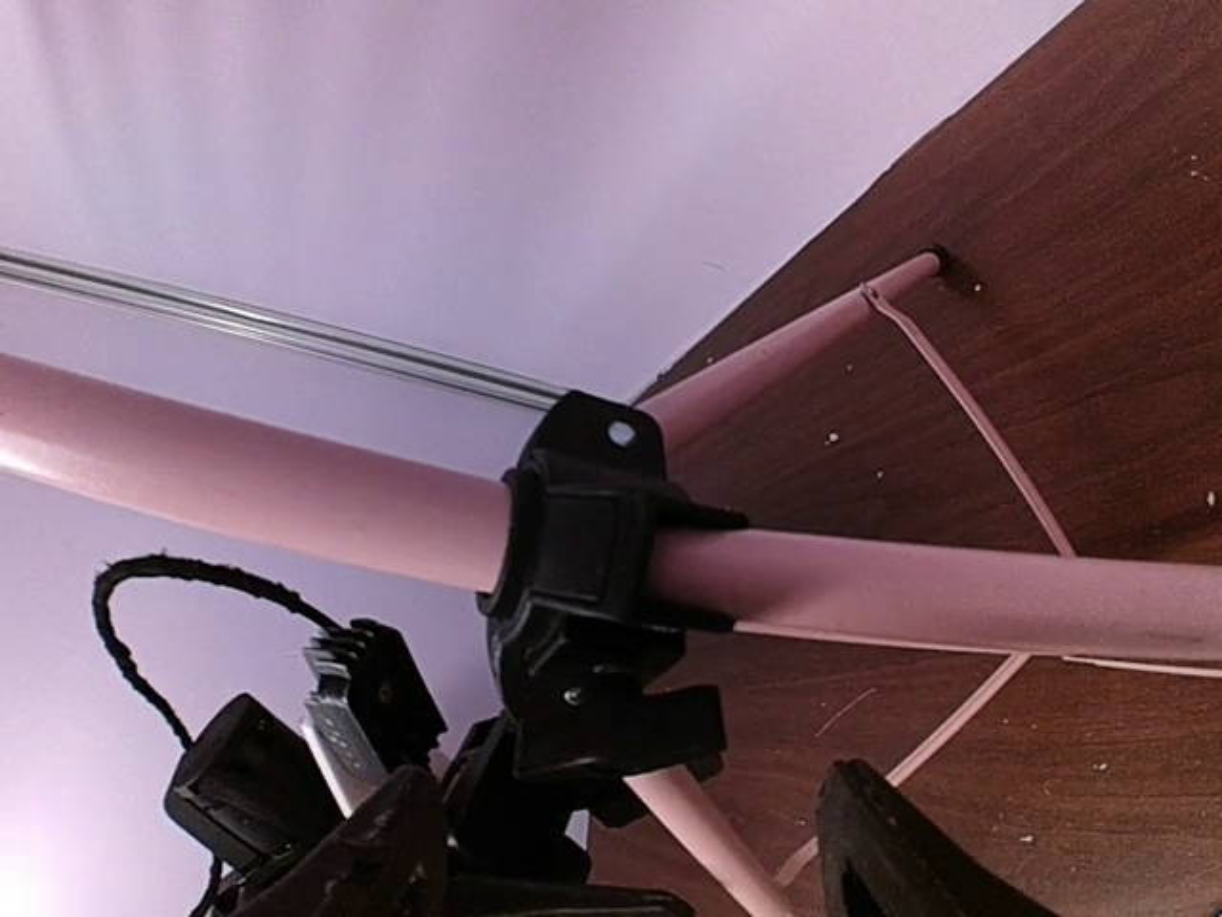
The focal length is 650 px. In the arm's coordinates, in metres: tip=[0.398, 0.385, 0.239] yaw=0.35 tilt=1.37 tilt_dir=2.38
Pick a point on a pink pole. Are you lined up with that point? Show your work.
Pink pole: pixel (205, 469)
Where the gripper would land if lowered vertically: (1172, 743)
Offset right in the picture ≈ 0.011 m (measured parallel to the ground, though from here the point appears left of the landing spot)
Offset up in the picture ≈ 0.036 m
Picture right, in the arm's axes = (cos(yaw), sin(yaw)) = (cos(0.35), sin(0.35)) = (0.939, 0.343)
Picture up, in the arm's axes = (-sin(yaw), cos(yaw)) = (-0.343, 0.939)
Move = offset right × picture right + offset up × picture up = 0.011 × (0.939, 0.343) + 0.036 × (-0.343, 0.939) = (-0.002, 0.038) m
Target = tip + move = (0.398, 0.385) + (-0.002, 0.038) = (0.396, 0.423) m
Length of the move = √((-0.002)² + 0.038²) = 0.038 m
Lined up (within 0.02 m)? 0.038 ≥ 0.02, so no
